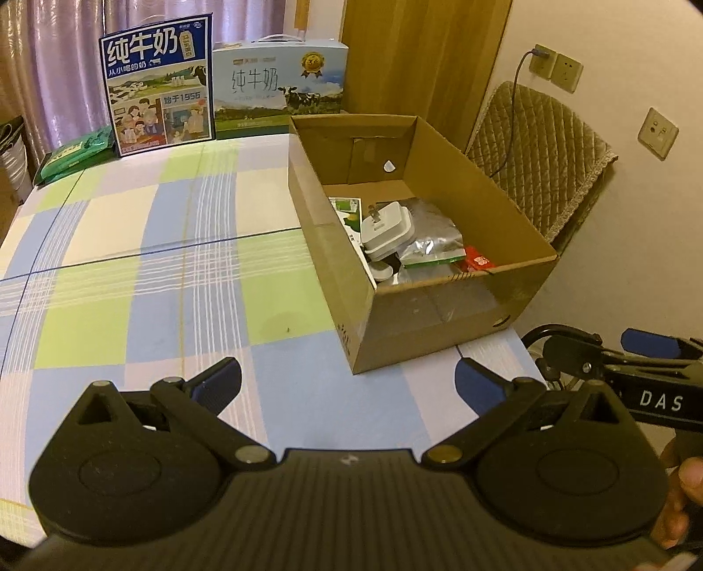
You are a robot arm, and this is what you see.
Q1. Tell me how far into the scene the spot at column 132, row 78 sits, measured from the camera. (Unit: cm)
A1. 43.0 cm.

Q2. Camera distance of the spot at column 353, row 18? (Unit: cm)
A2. 59.2 cm.

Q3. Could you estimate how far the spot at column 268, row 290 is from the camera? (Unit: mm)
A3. 377 mm.

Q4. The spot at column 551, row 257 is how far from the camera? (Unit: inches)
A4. 11.0 in.

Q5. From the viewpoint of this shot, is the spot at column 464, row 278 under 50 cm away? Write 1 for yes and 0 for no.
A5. 1

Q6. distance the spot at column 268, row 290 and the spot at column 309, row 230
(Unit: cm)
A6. 8.9 cm.

